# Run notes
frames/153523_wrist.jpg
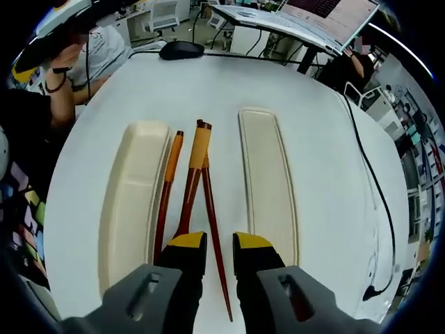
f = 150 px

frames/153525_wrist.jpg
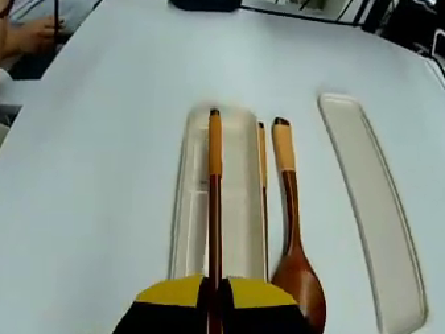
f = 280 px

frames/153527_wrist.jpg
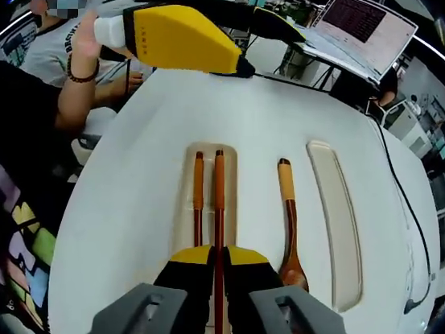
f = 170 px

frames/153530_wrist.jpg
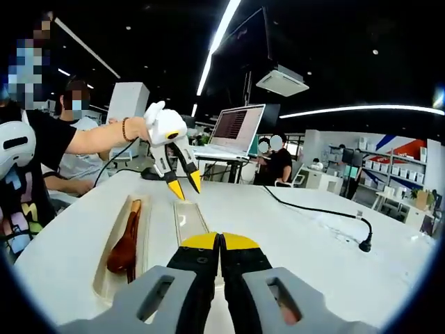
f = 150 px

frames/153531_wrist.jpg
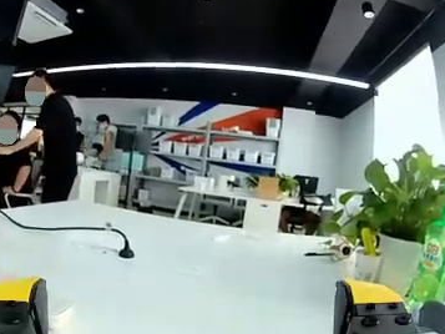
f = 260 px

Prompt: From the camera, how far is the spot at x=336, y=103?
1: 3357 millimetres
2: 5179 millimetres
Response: 2: 5179 millimetres

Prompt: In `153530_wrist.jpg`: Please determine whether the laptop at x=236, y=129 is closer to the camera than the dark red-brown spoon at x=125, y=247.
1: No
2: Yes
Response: 1: No

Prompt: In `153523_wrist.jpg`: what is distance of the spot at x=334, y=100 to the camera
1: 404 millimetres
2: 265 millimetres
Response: 2: 265 millimetres

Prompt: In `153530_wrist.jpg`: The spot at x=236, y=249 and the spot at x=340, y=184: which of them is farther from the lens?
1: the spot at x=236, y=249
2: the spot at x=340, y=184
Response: 2: the spot at x=340, y=184

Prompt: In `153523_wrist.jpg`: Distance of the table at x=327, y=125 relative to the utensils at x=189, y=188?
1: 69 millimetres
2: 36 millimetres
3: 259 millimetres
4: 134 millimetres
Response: 3: 259 millimetres

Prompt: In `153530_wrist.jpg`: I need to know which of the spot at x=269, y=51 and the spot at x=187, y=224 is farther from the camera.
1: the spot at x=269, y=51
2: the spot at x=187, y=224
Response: 1: the spot at x=269, y=51

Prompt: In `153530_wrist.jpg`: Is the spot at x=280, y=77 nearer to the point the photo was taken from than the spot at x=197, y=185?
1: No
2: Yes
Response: 1: No

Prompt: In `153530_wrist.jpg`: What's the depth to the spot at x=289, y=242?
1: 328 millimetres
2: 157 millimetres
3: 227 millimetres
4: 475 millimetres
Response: 3: 227 millimetres

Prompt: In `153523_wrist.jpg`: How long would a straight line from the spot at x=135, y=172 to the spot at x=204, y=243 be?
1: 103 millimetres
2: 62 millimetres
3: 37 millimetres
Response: 1: 103 millimetres

